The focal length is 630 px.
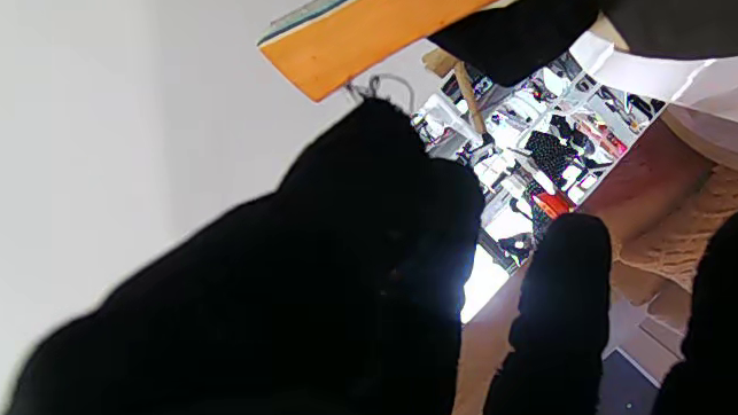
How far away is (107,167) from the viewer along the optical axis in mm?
991

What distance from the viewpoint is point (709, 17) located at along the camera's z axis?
17.2 cm

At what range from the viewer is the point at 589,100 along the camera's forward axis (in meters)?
3.28

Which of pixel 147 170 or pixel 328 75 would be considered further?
pixel 147 170

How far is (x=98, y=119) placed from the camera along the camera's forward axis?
37.63 inches

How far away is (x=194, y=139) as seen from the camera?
1.02 metres

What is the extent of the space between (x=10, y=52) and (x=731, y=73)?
85.6 cm

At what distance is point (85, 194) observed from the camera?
39.22 inches

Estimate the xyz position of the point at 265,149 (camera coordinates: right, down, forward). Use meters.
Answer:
(-0.165, -0.094, 1.081)

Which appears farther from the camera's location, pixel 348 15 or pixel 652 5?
pixel 348 15

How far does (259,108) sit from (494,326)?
1.663 feet

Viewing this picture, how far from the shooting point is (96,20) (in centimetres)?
90.1

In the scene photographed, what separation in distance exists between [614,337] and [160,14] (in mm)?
745

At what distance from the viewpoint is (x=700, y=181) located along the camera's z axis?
821 millimetres

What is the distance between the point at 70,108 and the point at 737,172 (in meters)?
0.91

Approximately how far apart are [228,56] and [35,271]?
0.44 metres

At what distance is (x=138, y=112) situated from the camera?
97.4 cm

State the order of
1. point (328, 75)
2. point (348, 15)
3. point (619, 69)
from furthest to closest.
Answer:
1. point (619, 69)
2. point (328, 75)
3. point (348, 15)

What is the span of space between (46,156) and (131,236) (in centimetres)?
17.4

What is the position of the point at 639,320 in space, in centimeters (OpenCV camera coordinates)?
(32.3, 13.4, 70.4)

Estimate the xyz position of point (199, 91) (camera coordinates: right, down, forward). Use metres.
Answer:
(-0.248, -0.172, 0.994)

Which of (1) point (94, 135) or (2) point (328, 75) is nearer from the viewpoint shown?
(2) point (328, 75)

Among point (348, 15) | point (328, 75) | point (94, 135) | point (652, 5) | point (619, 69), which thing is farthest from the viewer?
point (94, 135)
